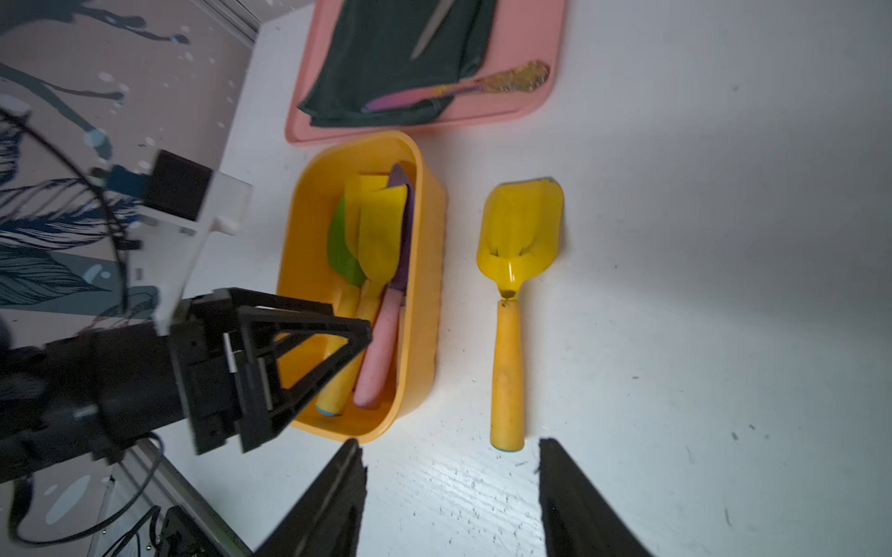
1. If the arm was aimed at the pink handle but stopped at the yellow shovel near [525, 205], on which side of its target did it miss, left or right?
right
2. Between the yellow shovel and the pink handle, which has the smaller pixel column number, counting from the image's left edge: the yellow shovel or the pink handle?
the pink handle
